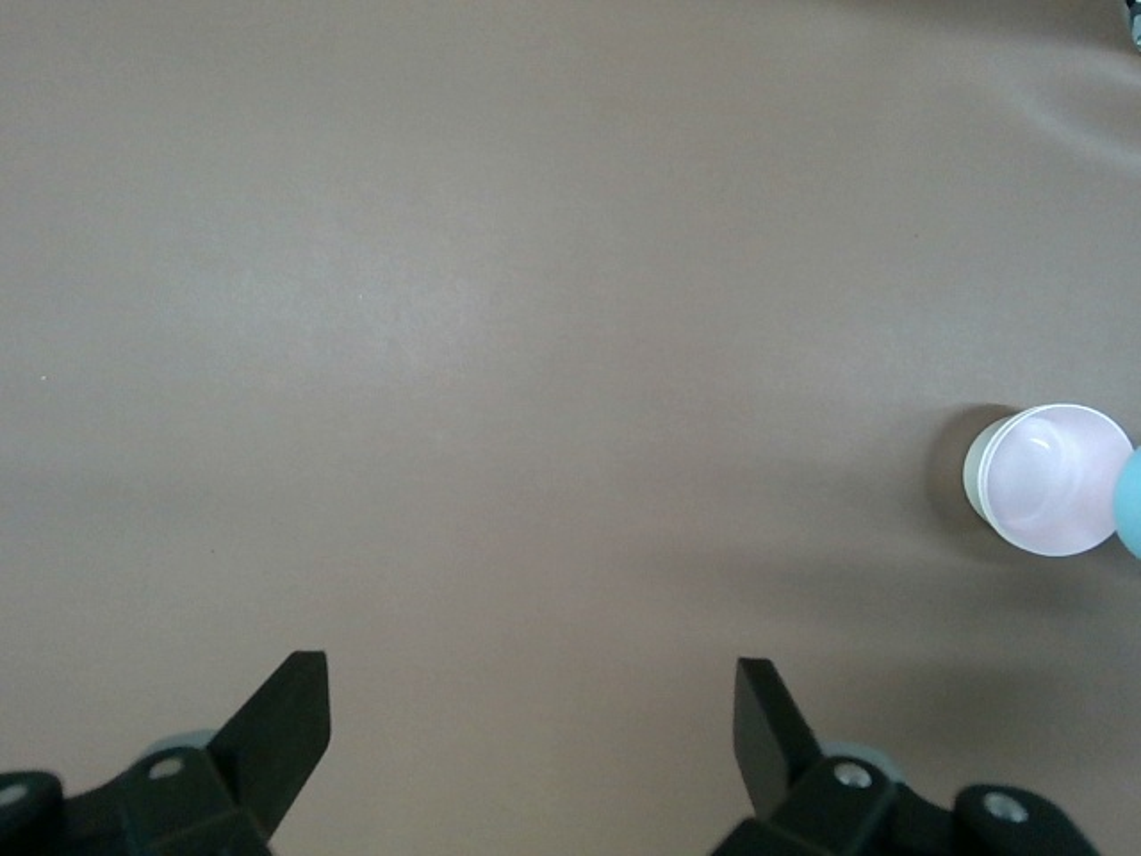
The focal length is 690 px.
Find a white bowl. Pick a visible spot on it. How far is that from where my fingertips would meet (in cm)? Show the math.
Where the fingertips would meet: at (532, 696), depth: about 16.4 cm
White bowl: at (1043, 468), depth: about 56.8 cm
Ahead = object depth - fingertip depth = 56.8 - 16.4 = 40.4 cm
Right of the fingertips: about 39.9 cm
Down from the fingertips: about -3.5 cm
Straight-line distance = sqrt(ahead^2 + right^2 + down^2) = sqrt(40.4^2 + 39.9^2 + (-3.5)^2) = 56.9 cm
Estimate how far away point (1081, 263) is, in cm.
57.0
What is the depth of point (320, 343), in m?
0.582
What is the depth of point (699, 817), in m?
0.602
